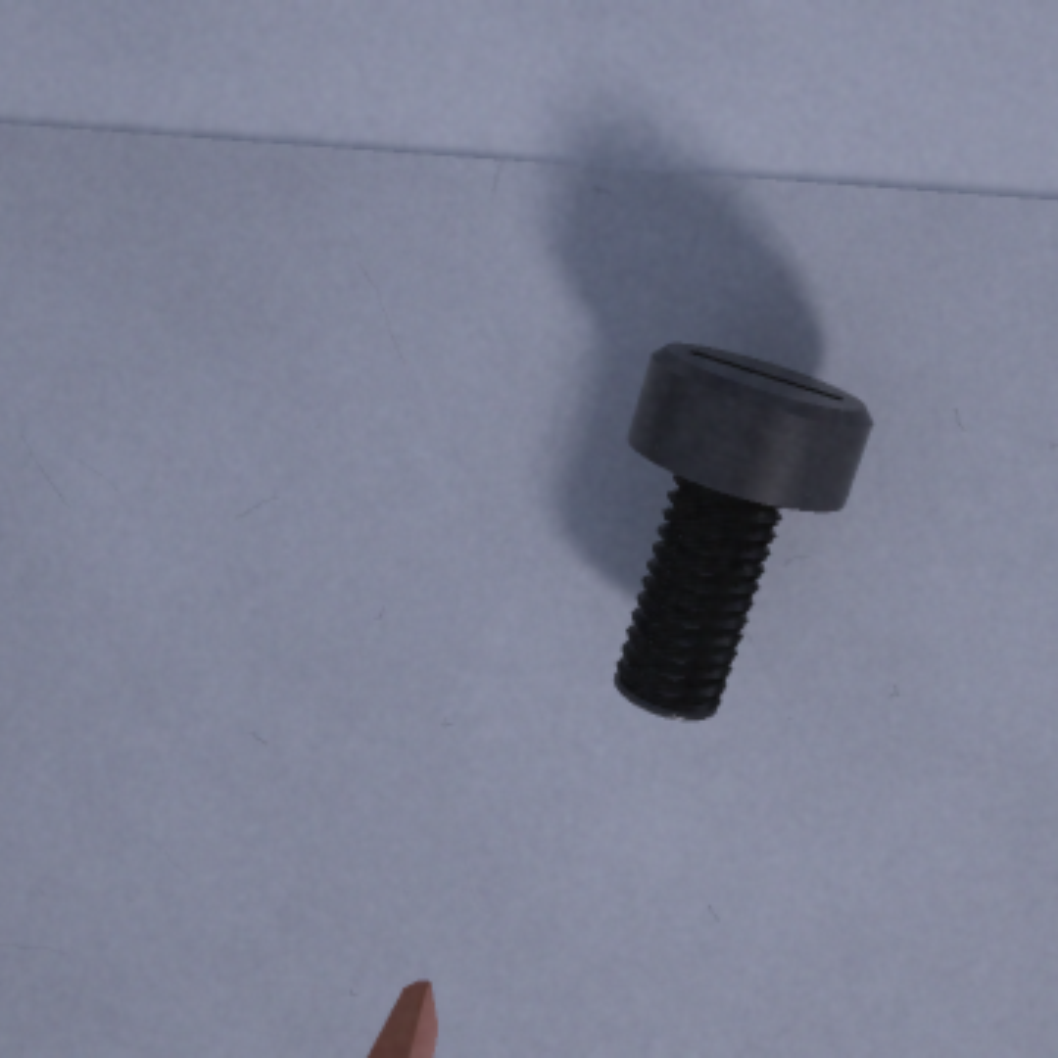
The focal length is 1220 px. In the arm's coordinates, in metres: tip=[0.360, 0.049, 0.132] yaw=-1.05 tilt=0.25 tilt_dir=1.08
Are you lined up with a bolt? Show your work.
Bolt: pixel (715, 530)
Going straight down, the gripper lands at: (823, 664)
Error right in the picture ~ -0.016 m
Error up in the picture ~ 0.032 m
Picture right, in the arm's axes = (cos(yaw), sin(yaw)) = (cos(-1.05), sin(-1.05)) = (0.498, -0.867)
Picture up, in the arm's axes = (-sin(yaw), cos(yaw)) = (0.867, 0.498)
Move = error right * picture right + error up * picture up = -0.016 * (0.498, -0.867) + 0.032 * (0.867, 0.498) = (0.020, 0.030) m
Goal = tip + move = (0.360, 0.049) + (0.020, 0.030) = (0.380, 0.079) m
Distance to move = sqrt(0.020**2 + 0.030**2) = 0.036 m
Lined up (within 0.02 m)? 0.036 >= 0.02, so no
